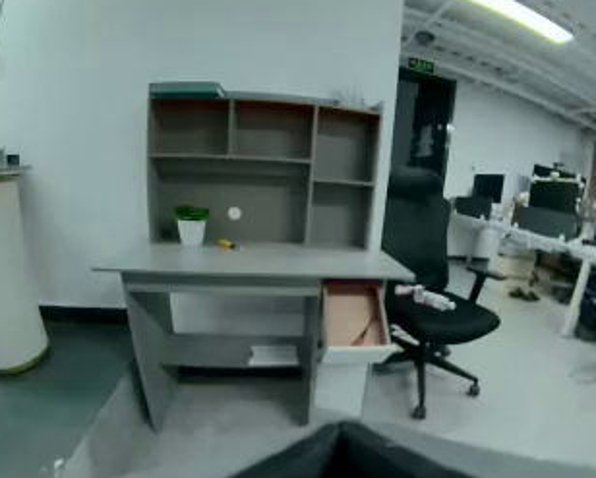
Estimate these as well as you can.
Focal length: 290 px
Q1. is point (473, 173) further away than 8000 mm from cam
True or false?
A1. false

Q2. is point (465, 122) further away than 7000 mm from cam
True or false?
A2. false

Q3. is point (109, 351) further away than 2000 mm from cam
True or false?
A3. false

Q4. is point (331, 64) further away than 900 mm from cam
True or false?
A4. true

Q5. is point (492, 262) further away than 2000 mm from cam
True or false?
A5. true

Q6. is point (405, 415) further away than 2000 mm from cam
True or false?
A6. false

